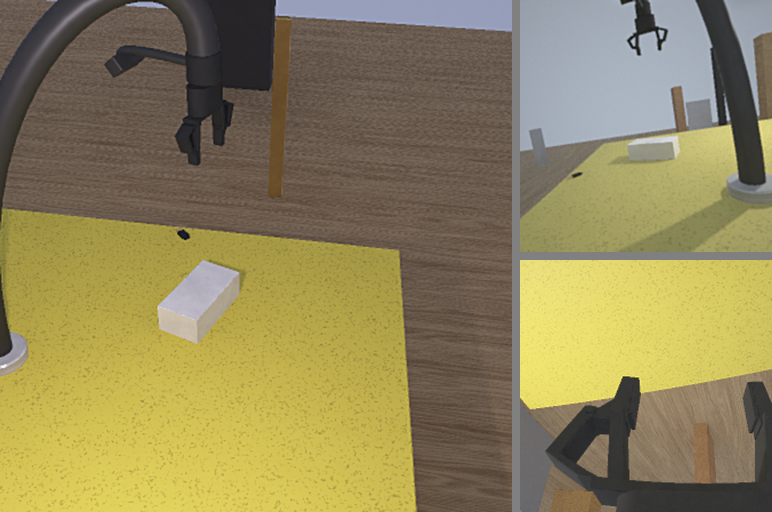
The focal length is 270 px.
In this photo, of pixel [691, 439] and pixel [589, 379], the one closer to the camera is pixel [589, 379].
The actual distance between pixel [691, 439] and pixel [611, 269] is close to 1.679 meters.
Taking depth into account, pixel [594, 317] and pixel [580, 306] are 0.037 meters apart.
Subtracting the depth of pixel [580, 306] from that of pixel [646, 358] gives 0.082 meters.
